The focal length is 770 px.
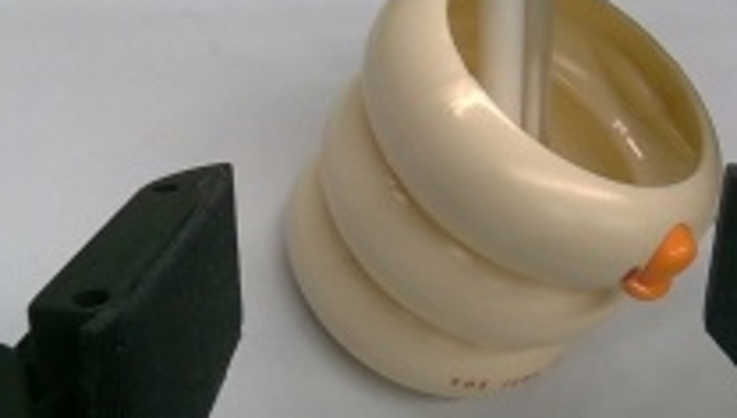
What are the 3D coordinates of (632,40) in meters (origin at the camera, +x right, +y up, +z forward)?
(0.078, 0.050, 0.221)

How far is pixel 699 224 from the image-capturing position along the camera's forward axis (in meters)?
0.18

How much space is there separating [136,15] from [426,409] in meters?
0.17

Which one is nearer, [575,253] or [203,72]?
[575,253]

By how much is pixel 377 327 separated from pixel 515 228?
0.192ft

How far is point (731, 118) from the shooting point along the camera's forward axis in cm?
41.1

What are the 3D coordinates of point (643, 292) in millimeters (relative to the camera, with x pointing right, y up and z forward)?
(67, -20, 182)

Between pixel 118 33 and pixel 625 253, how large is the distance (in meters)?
0.19

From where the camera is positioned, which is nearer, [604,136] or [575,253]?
[575,253]

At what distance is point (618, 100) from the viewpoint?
23.5 cm

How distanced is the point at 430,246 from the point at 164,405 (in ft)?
0.36

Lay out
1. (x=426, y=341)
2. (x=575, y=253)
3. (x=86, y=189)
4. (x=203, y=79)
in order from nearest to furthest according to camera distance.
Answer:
(x=575, y=253), (x=426, y=341), (x=86, y=189), (x=203, y=79)

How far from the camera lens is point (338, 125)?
208 millimetres

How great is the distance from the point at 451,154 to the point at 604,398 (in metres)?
0.13

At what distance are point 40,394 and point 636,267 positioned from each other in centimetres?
13.8

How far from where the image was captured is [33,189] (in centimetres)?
22.5

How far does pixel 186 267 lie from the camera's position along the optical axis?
0.285 ft

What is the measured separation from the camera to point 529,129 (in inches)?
8.34

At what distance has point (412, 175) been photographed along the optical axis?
0.586ft

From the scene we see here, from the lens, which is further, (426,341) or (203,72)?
(203,72)

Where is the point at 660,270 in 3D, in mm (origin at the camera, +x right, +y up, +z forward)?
(69, -15, 176)

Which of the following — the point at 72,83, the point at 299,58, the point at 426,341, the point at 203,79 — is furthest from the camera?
the point at 299,58

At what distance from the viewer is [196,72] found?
27.8 cm
